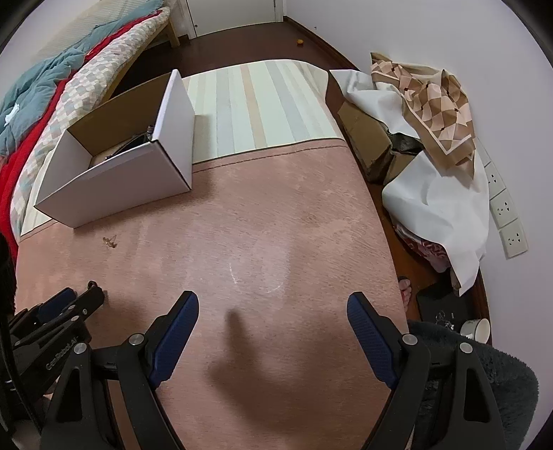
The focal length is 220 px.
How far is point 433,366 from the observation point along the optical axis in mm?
49

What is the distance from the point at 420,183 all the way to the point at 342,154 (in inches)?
18.18

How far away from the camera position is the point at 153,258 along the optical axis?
16.8 cm

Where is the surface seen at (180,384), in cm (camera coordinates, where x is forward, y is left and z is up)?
(12.7, 7.6, -12.6)

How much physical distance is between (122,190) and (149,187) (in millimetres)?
28

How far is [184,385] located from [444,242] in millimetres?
561

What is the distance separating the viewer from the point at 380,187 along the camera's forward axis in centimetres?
68.6

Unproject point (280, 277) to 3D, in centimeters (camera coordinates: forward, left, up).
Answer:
(15.9, -0.3, -3.9)

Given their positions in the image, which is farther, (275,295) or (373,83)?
(373,83)

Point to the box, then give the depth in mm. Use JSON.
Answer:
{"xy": [132, 179], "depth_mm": 152}

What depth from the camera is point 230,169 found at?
19.8 cm

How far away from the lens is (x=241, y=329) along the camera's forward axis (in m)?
0.14

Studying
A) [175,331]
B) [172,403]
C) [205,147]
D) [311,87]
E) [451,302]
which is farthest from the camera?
[451,302]

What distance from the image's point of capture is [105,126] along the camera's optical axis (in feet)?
0.64

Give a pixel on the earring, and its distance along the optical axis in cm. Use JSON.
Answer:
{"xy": [110, 240], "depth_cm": 17.6}

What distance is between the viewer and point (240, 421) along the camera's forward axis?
0.378 feet

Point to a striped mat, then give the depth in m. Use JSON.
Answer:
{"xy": [263, 104], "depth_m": 0.235}

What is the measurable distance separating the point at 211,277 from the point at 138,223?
0.316 feet

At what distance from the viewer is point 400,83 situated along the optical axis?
54.9 cm
